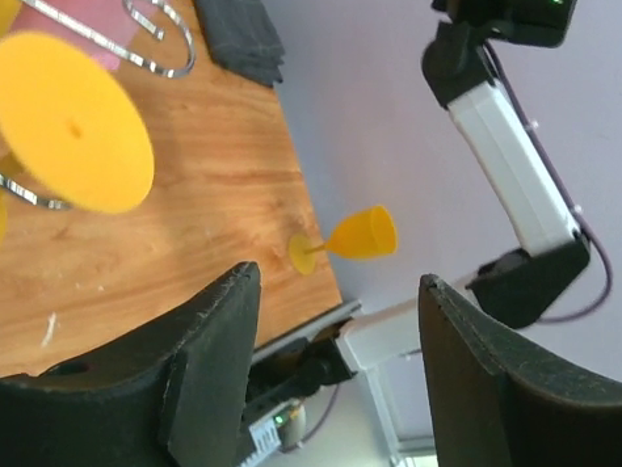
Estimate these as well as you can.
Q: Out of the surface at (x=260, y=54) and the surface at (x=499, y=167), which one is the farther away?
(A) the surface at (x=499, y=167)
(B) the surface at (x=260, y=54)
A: (B) the surface at (x=260, y=54)
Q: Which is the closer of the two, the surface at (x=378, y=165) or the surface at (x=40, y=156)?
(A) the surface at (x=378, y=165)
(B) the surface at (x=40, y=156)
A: (B) the surface at (x=40, y=156)
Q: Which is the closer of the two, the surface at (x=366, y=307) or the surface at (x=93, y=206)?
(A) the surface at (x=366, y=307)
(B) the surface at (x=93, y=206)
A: (B) the surface at (x=93, y=206)
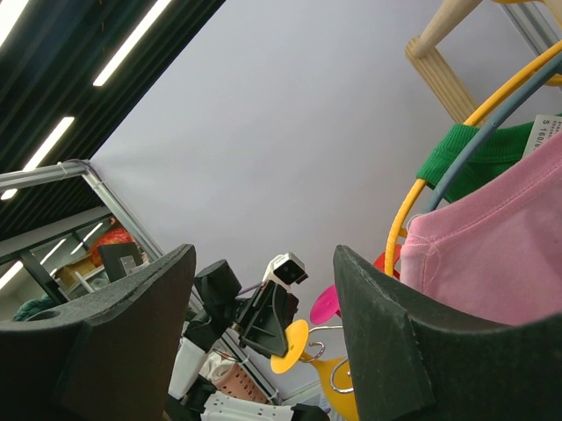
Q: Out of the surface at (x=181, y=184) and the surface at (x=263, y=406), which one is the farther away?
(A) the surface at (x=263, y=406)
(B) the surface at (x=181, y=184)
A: (B) the surface at (x=181, y=184)
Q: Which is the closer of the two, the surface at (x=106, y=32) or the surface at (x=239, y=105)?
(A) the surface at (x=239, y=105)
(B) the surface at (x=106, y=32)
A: (A) the surface at (x=239, y=105)
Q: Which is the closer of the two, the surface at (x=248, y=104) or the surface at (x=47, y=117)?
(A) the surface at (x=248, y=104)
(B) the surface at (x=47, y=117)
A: (A) the surface at (x=248, y=104)
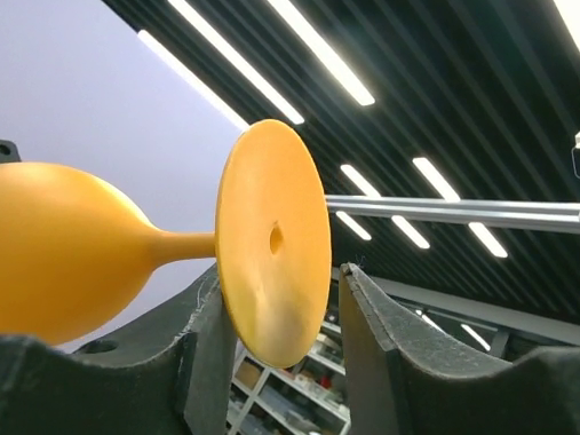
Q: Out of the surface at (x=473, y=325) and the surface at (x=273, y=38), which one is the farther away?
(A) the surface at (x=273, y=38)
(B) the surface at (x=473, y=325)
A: (B) the surface at (x=473, y=325)
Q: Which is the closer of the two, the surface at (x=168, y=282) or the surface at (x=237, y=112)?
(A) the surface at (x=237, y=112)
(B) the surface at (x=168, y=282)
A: (B) the surface at (x=168, y=282)
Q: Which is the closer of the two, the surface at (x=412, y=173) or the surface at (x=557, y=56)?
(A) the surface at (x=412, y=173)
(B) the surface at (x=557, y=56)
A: (B) the surface at (x=557, y=56)
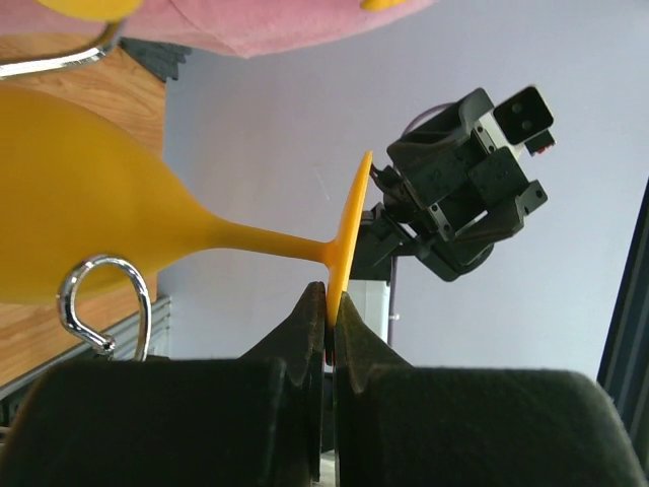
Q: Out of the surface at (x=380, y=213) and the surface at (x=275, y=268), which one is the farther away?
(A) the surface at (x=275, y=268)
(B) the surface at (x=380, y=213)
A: (A) the surface at (x=275, y=268)
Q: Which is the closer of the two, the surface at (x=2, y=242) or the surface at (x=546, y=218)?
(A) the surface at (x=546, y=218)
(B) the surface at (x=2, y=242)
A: (B) the surface at (x=2, y=242)
